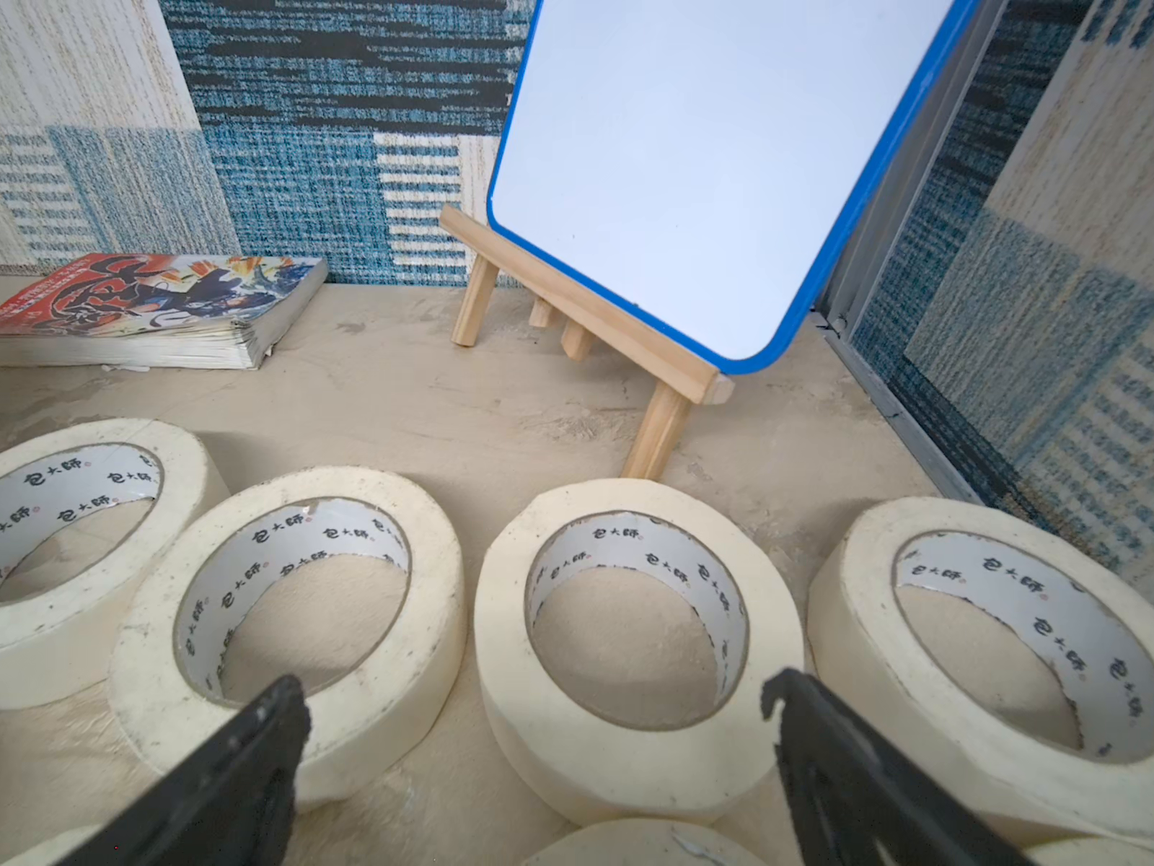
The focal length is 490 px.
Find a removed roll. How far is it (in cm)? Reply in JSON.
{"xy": [607, 771], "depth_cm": 14.0}
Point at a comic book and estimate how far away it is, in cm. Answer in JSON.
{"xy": [131, 311], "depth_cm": 35.1}
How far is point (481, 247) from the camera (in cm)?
29.0
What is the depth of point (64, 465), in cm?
22.8
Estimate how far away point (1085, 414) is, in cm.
26.7
